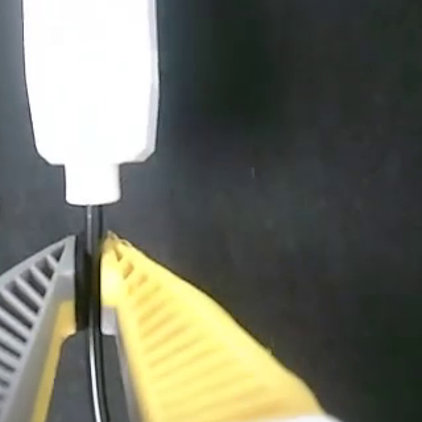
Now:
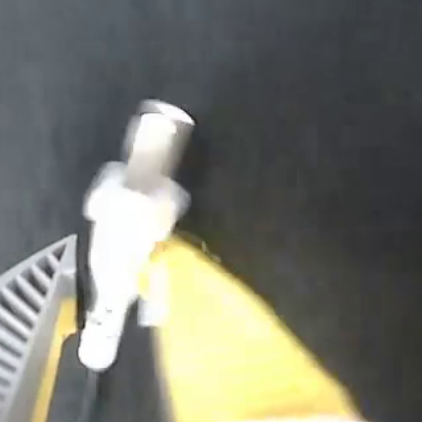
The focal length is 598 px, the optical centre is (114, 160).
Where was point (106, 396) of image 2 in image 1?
out of view
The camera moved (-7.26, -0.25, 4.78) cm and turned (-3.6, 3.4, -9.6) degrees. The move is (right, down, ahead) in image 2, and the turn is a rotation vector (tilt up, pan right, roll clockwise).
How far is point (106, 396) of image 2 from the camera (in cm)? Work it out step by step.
In image 1: out of view, so can't triangulate
Estimated depth ≈ 13.0 cm
